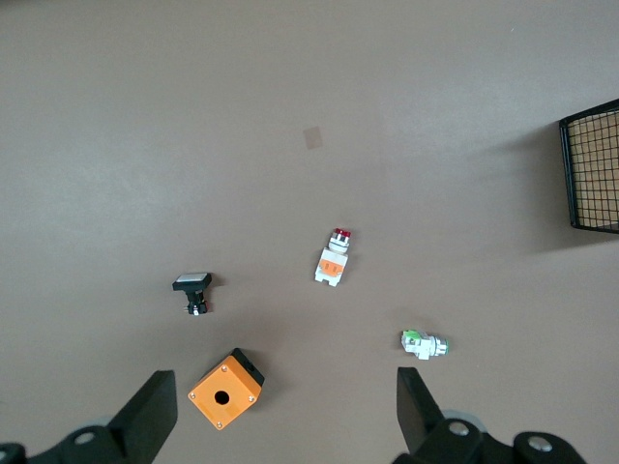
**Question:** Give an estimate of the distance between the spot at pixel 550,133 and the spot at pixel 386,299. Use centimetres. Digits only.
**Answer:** 33.3

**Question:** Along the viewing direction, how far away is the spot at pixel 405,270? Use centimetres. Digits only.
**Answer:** 56.2

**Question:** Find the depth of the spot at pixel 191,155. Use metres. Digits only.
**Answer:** 0.564

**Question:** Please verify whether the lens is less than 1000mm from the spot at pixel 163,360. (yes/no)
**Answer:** Yes.

